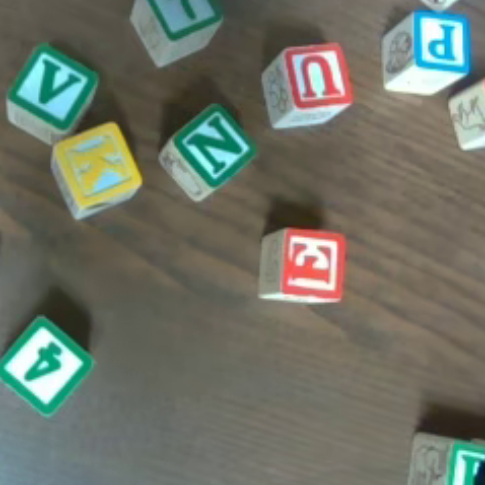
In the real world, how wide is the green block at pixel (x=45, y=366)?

2.9 centimetres

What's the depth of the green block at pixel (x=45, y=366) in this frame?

26.7 centimetres

